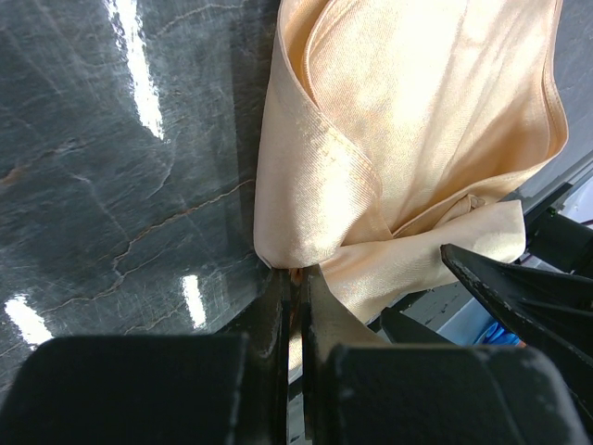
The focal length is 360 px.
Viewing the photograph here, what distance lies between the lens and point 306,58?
0.346ft

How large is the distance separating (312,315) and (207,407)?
60mm

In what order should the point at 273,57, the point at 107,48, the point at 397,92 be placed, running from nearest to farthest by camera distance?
the point at 107,48 < the point at 273,57 < the point at 397,92

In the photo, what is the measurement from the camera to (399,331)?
0.730 feet

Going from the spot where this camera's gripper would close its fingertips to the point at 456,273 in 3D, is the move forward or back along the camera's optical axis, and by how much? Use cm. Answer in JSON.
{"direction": "forward", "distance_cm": 2.5}

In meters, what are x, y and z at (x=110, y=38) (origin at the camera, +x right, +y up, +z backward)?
(-0.039, 0.038, -0.074)

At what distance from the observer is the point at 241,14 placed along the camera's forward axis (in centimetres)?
8.9

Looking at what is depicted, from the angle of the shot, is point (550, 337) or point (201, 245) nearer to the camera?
point (201, 245)

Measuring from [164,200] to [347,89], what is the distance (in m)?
0.073

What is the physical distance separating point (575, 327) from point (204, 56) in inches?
7.38

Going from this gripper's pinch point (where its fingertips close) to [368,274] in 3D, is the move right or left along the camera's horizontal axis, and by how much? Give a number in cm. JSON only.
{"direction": "right", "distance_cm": 3.2}

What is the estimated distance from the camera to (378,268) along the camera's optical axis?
0.171 metres

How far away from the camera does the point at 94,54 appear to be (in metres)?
0.074

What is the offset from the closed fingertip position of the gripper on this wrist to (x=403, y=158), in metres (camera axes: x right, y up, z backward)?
(0.050, 0.049, -0.022)

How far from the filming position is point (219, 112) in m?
0.099

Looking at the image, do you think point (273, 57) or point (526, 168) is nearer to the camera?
point (273, 57)

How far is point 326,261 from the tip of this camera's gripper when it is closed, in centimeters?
1.7

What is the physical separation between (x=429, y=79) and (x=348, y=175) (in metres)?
0.072

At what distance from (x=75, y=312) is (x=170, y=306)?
0.099 ft

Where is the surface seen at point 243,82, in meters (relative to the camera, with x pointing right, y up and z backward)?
(-0.016, 0.039, -0.099)

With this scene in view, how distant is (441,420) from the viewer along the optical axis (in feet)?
0.097

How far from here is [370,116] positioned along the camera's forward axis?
0.142 m

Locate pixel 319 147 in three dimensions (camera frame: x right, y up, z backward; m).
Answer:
(0.005, 0.022, -0.108)

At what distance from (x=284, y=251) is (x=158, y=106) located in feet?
0.204

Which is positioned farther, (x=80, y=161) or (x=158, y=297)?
(x=158, y=297)

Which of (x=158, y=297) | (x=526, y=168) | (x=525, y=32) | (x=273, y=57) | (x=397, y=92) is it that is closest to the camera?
(x=273, y=57)

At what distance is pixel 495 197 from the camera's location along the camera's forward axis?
23.2cm
